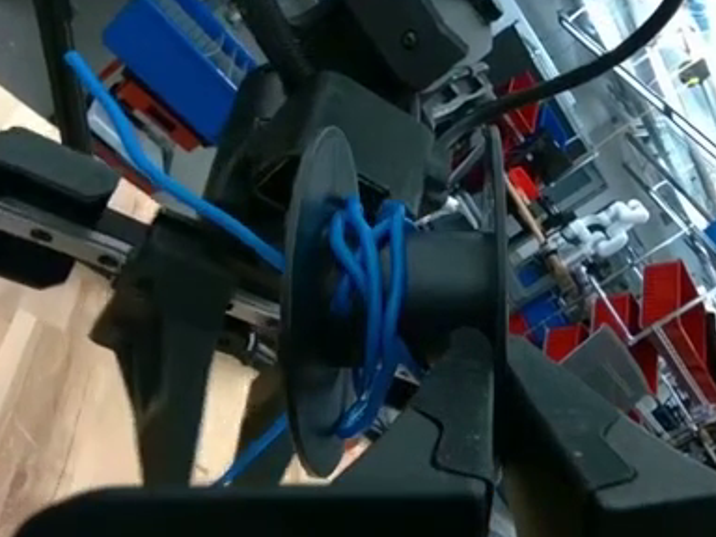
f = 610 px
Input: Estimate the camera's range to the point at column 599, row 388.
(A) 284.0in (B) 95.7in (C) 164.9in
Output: B
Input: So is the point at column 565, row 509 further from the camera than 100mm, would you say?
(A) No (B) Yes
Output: A
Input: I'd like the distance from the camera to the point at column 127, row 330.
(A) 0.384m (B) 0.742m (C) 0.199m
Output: C
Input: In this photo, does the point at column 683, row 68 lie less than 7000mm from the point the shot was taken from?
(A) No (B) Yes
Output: B
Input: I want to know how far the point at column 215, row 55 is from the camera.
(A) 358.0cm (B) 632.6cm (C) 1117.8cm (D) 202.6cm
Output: D
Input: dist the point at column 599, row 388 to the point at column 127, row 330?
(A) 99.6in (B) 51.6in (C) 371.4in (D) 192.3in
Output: A
